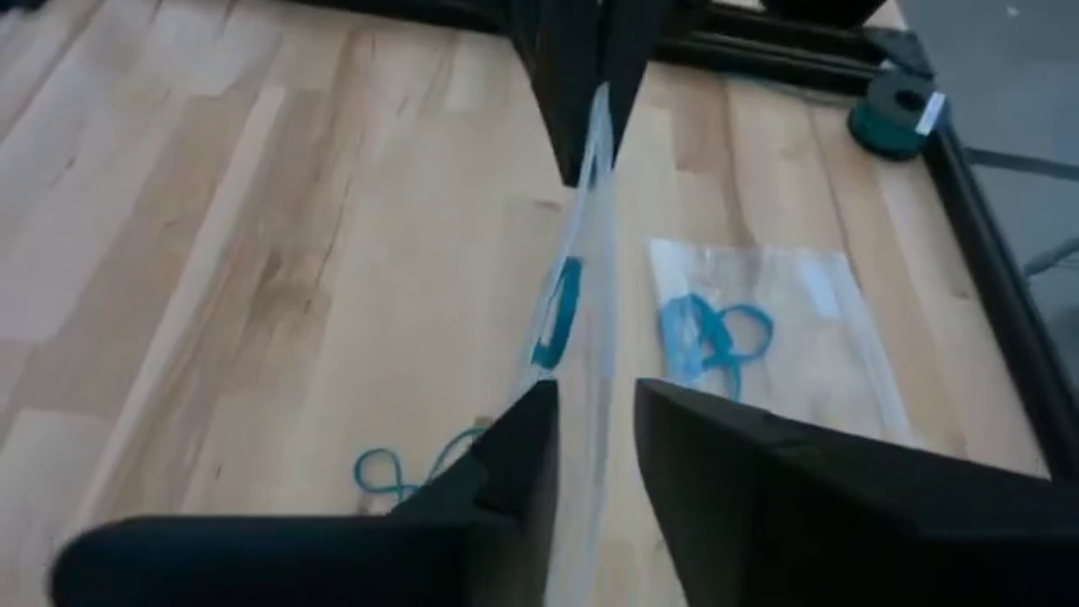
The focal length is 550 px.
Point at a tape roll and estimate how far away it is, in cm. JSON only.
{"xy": [894, 118], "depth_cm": 43.2}
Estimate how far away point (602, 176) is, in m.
0.119
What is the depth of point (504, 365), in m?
0.314
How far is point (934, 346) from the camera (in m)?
0.369
